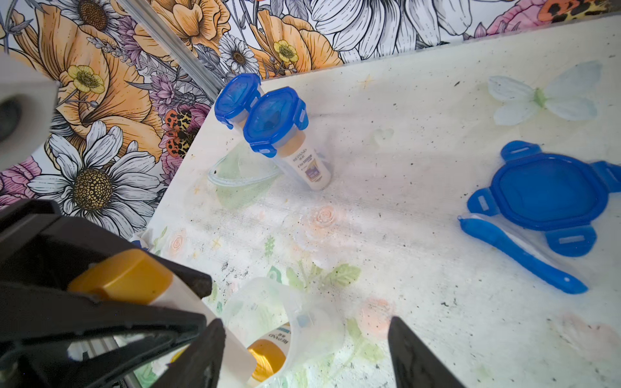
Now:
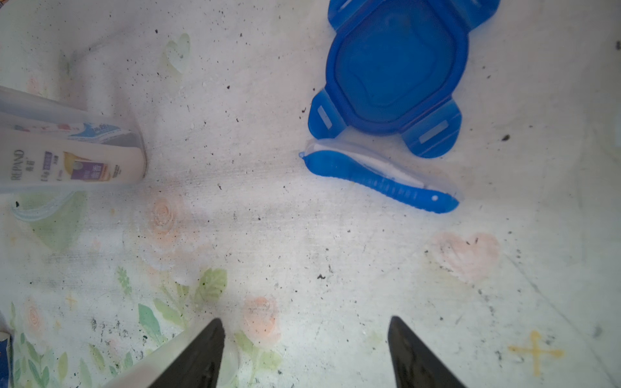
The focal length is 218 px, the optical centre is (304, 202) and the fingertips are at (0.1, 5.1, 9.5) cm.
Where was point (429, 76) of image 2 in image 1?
[573, 206]
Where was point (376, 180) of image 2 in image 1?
[517, 252]
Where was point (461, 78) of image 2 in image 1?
[599, 216]
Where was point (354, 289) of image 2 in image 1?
[473, 324]
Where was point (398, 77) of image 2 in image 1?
[549, 199]
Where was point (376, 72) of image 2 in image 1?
[532, 191]
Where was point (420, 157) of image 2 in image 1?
[556, 252]
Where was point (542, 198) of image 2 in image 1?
out of view
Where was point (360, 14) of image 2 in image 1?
[527, 159]
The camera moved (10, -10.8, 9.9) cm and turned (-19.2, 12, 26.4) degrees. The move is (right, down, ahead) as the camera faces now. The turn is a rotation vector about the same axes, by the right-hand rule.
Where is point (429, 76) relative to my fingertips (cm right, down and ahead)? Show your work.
In image 1: (573, 206)
Lens distortion: small, but non-square pixels can throw off triangulation
Depth by eye ≈ 13.9 cm
Right of the camera ≈ 8.0 cm
Down from the camera ≈ -7.5 cm
From the fingertips = (right, down, depth) − fingertips = (8.0, -7.5, 13.9) − (0.1, 5.1, 9.5) = (7.9, -12.6, 4.4) cm
Between the fingers? no
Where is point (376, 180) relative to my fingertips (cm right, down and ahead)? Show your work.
In image 1: (517, 252)
Lens distortion: small, but non-square pixels can throw off triangulation
Depth by eye ≈ 15.1 cm
Right of the camera = (x − centre x) × depth / focal length = (376 − 304) × 15.1 / 218 = 5.0 cm
Down from the camera = (y − centre y) × depth / focal length = (180 − 202) × 15.1 / 218 = -1.5 cm
From the fingertips = (right, down, depth) − fingertips = (5.0, -1.5, 15.1) − (0.1, 5.1, 9.5) = (4.9, -6.6, 5.6) cm
Between the fingers? no
